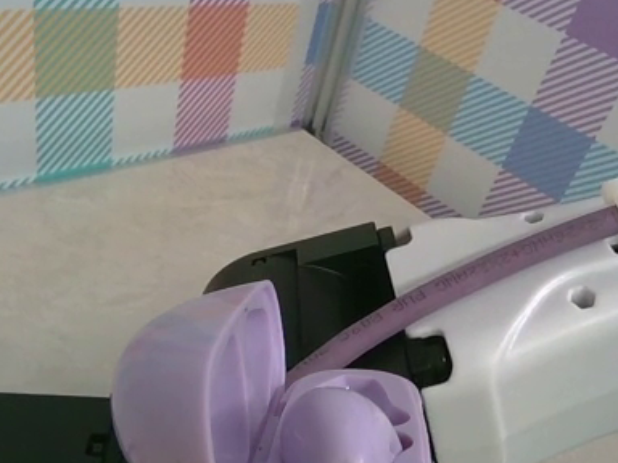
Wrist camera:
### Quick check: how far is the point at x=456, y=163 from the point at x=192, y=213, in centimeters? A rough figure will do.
37 centimeters

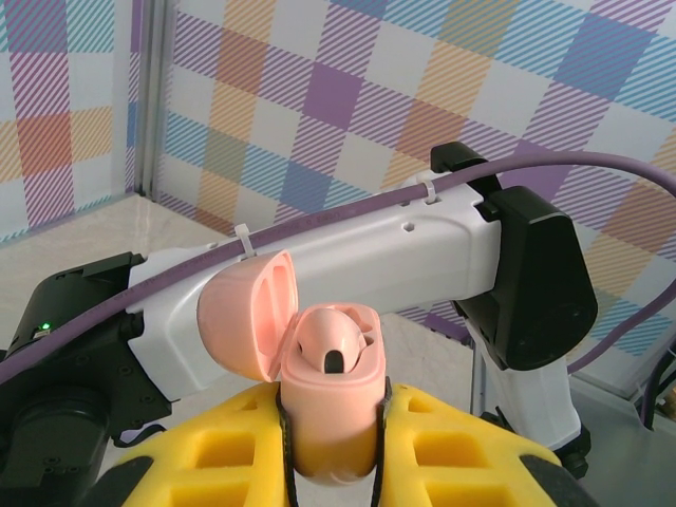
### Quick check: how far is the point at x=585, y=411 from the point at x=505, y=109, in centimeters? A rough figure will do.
51 centimeters

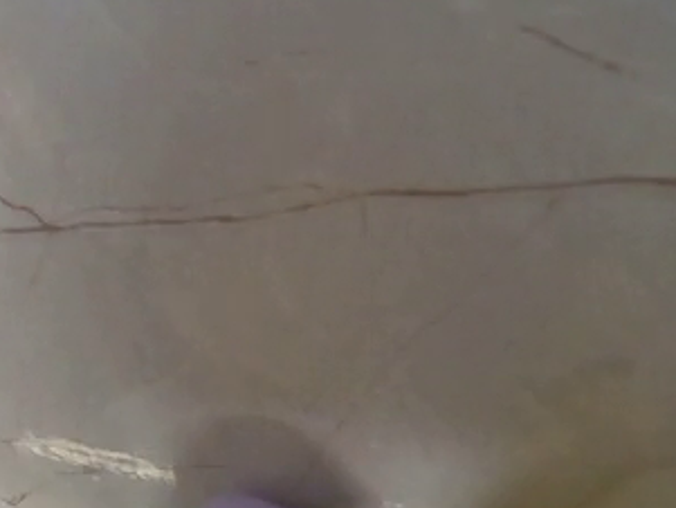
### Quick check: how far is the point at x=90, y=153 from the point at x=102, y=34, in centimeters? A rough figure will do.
1 centimeter

